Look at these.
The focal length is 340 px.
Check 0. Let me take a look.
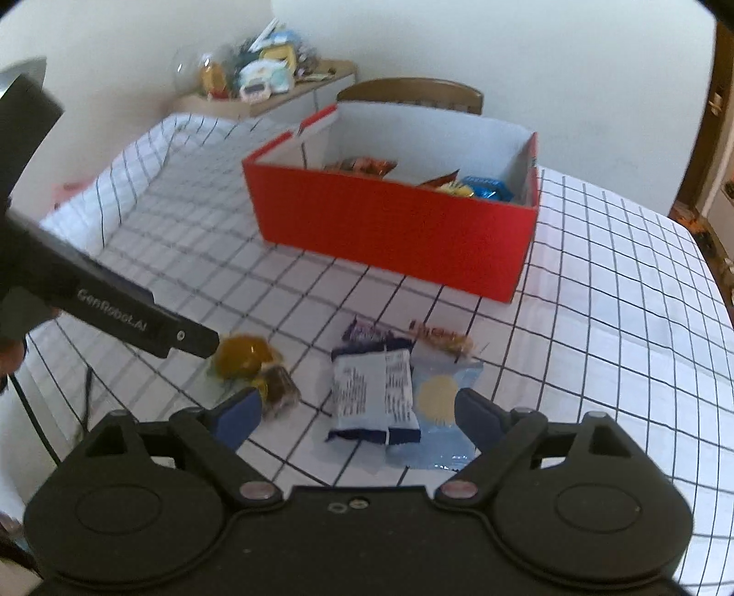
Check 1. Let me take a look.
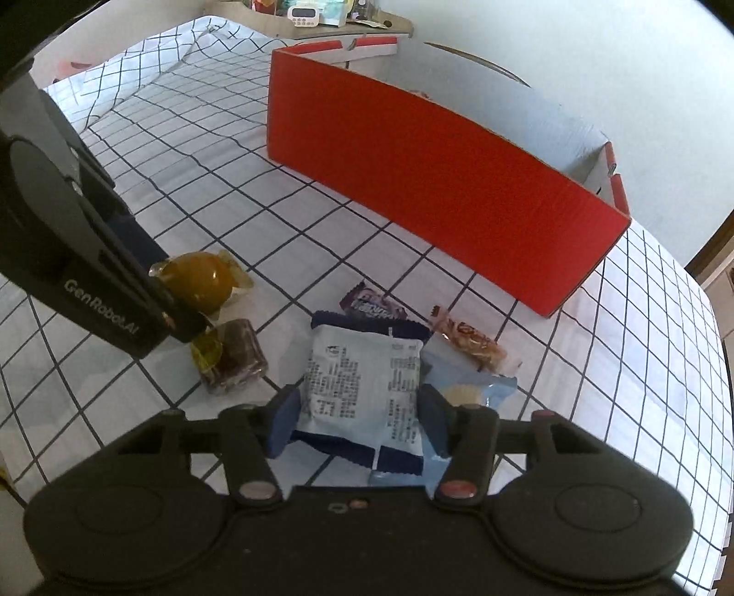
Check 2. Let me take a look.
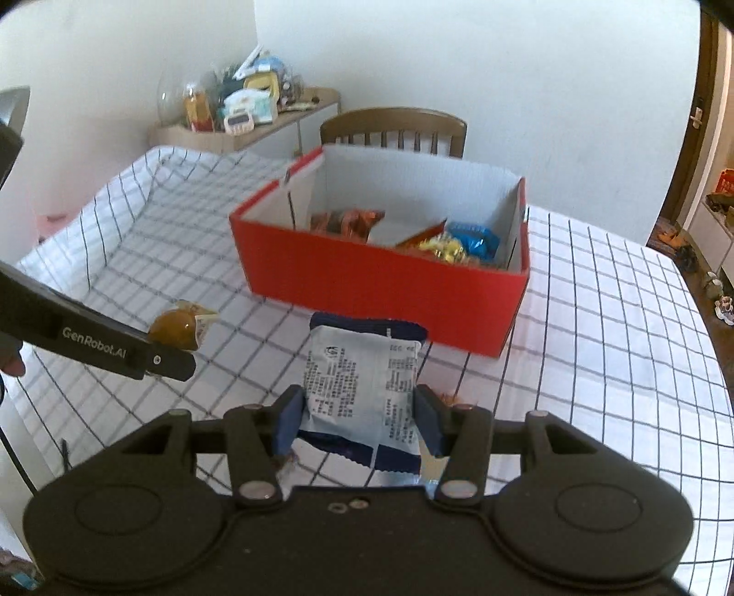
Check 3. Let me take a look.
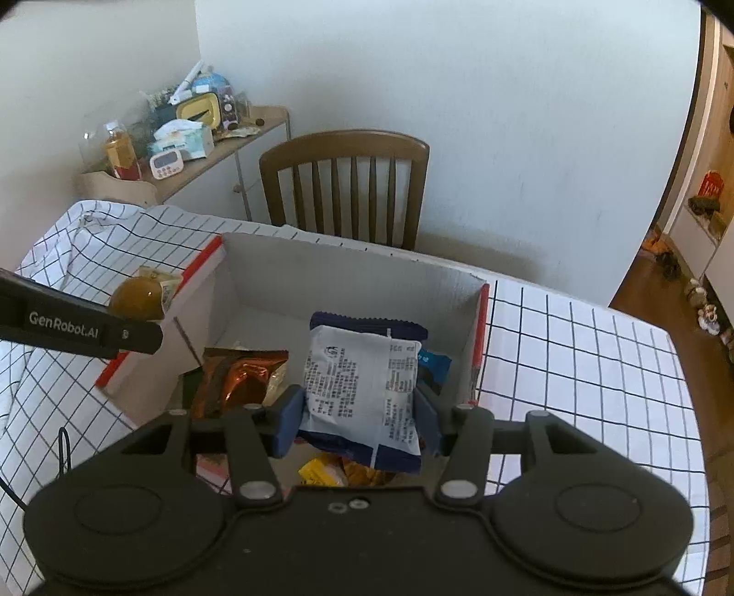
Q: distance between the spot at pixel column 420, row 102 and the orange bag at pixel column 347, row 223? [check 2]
0.975 m
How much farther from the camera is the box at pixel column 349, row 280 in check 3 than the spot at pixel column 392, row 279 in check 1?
0.107 m
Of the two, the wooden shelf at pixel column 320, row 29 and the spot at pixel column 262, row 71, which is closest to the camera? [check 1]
the spot at pixel column 262, row 71
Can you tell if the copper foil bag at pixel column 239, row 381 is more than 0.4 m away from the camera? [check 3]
no
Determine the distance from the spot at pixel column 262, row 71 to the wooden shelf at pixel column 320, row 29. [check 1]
0.364 m
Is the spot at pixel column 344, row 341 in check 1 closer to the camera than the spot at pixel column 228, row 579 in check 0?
no
